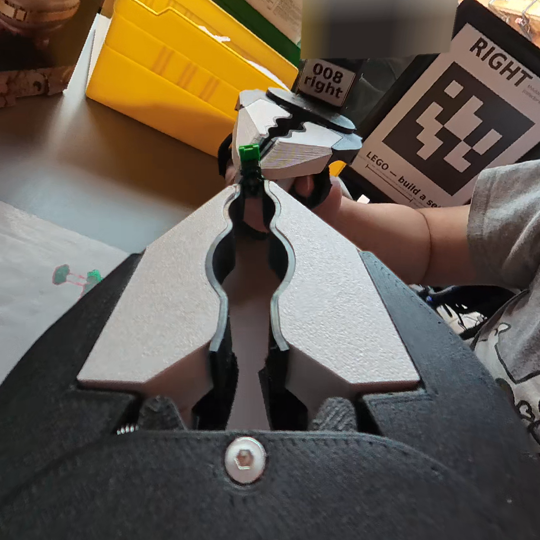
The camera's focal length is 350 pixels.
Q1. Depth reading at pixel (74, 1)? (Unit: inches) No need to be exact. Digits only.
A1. 8

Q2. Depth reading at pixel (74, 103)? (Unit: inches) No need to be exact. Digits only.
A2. 10

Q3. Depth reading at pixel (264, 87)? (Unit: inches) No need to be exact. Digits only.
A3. 12

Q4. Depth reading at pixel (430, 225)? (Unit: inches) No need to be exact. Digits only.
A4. 17

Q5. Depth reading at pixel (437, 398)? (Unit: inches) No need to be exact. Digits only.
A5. 3

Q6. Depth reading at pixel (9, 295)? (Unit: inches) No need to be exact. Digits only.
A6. 6

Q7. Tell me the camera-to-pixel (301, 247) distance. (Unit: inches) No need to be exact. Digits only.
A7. 4

